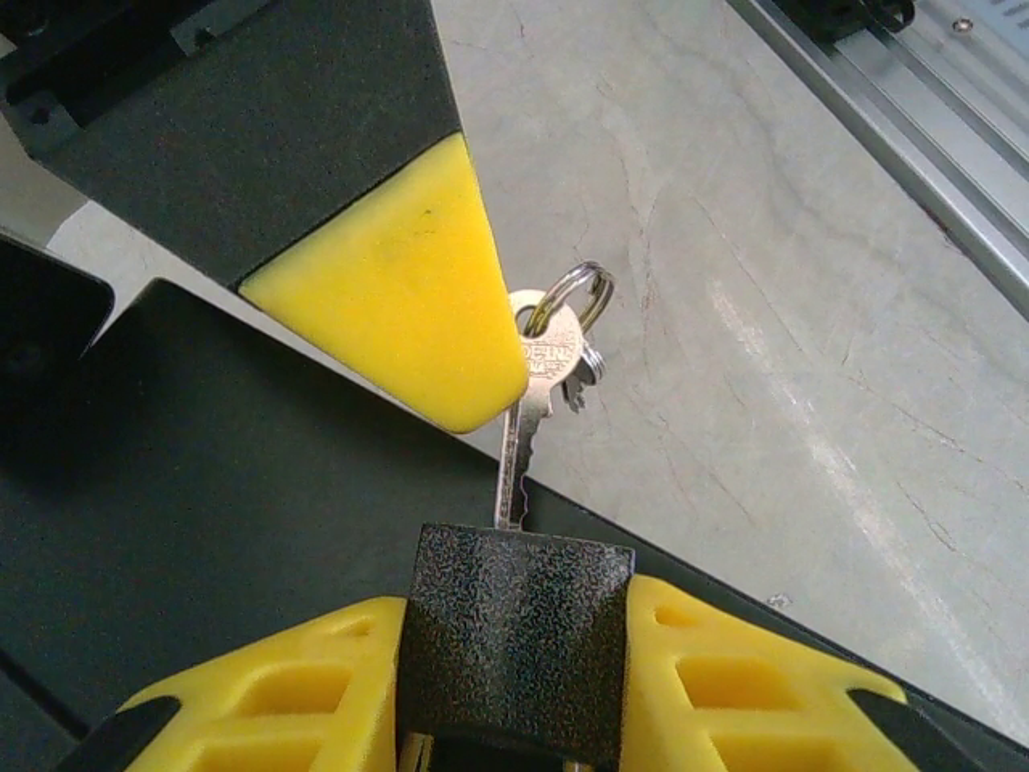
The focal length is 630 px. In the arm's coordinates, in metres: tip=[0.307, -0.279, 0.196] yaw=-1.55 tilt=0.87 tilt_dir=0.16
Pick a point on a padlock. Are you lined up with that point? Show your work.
Padlock: pixel (515, 620)
Where the gripper would land, going straight down: (510, 627)
Error right in the image ≈ 0.002 m
Error up in the image ≈ 0.001 m
Image right, in the arm's axes = (cos(yaw), sin(yaw)) = (cos(-1.55), sin(-1.55)) = (0.021, -1.000)
Image up, in the arm's axes = (-sin(yaw), cos(yaw)) = (1.000, 0.021)
Move = error right × image right + error up × image up = 0.002 × (0.021, -1.000) + 0.001 × (1.000, 0.021) = (0.001, -0.002) m
New position = tip + move = (0.307, -0.279) + (0.001, -0.002) = (0.308, -0.281) m
Distance to move = √(0.001² + (-0.002)²) = 0.002 m
Lined up (within 0.02 m)? 0.002 < 0.02, so yes
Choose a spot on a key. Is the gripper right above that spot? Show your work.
Key: pixel (515, 459)
Where the gripper would land, going straight down: (510, 627)
Error right in the image ≈ 0.001 m
Error up in the image ≈ 0.026 m
Image right, in the arm's axes = (cos(yaw), sin(yaw)) = (cos(-1.55), sin(-1.55)) = (0.021, -1.000)
Image up, in the arm's axes = (-sin(yaw), cos(yaw)) = (1.000, 0.021)
Move = error right × image right + error up × image up = 0.001 × (0.021, -1.000) + 0.026 × (1.000, 0.021) = (0.026, 0.000) m
New position = tip + move = (0.307, -0.279) + (0.026, 0.000) = (0.333, -0.279) m
Distance to move = √(0.026² + 0.000²) = 0.026 m
Lined up (within 0.02 m)? 0.026 ≥ 0.02, so no
